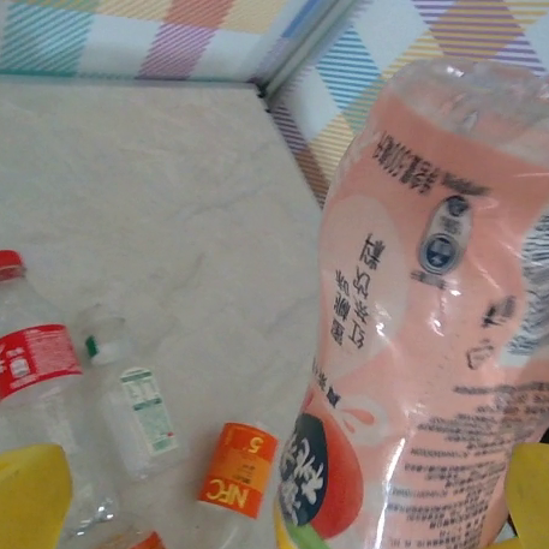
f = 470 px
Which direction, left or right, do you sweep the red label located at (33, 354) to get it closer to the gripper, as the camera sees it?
right
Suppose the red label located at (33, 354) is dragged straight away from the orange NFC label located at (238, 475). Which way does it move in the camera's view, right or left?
left
